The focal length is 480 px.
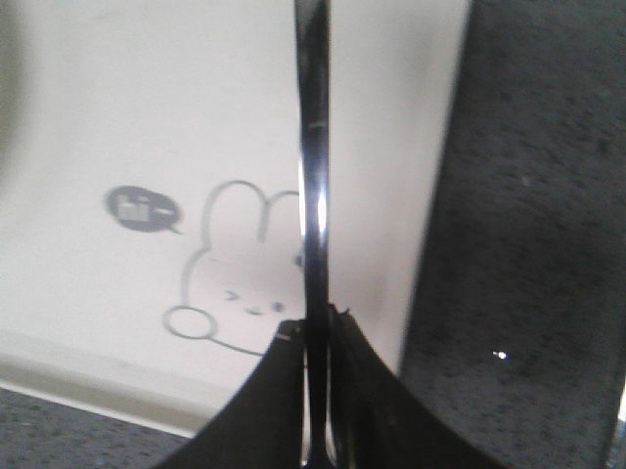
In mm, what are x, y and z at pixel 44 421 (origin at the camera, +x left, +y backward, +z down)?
(118, -215, 88)

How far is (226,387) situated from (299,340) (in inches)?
4.76

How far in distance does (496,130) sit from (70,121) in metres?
0.174

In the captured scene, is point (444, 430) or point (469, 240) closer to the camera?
point (444, 430)

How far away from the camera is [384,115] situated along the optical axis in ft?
0.631

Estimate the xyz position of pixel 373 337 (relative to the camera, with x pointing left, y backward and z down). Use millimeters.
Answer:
(-26, -199, 47)

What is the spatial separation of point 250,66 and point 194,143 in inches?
1.52

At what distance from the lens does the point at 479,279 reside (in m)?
0.196

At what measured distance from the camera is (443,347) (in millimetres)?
199

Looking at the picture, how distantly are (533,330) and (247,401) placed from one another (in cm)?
15.5

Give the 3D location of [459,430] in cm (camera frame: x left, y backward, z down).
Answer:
(-6.2, -20.1, 8.6)

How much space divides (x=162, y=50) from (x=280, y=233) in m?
0.088

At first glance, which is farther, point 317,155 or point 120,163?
point 120,163

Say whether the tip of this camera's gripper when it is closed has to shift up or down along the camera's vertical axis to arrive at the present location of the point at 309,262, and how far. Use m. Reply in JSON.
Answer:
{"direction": "up", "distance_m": 0.023}

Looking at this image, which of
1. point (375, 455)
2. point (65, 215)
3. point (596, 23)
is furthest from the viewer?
point (65, 215)

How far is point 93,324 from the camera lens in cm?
20.8

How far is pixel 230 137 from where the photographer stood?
19.8 centimetres

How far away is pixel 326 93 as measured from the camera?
0.082 m

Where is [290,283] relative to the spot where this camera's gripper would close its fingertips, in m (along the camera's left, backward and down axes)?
(0.011, -0.084, -0.007)

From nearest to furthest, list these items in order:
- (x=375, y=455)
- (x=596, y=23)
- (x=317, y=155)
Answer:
(x=375, y=455)
(x=317, y=155)
(x=596, y=23)

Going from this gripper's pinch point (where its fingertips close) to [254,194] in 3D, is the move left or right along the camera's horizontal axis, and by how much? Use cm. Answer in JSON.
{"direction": "left", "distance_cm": 2.6}

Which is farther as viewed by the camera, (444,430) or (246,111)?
(246,111)

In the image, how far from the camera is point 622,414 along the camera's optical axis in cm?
19.5

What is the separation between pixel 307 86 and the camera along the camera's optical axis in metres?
0.081

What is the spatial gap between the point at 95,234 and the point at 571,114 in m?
0.198

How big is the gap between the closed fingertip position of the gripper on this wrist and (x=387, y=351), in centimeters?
8.8

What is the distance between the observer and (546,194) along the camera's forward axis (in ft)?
0.627
